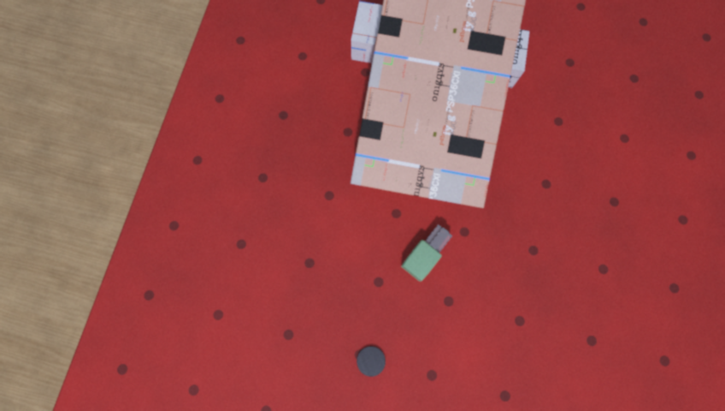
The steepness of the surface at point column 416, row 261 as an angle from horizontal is 1°.
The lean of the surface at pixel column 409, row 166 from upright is 75°.
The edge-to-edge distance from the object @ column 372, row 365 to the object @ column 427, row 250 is 2.0 inches.
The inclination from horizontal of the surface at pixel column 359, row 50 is 90°.
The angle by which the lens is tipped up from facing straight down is 11°.
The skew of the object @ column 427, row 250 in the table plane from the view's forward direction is 36°.
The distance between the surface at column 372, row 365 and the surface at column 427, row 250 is 3.2 inches.
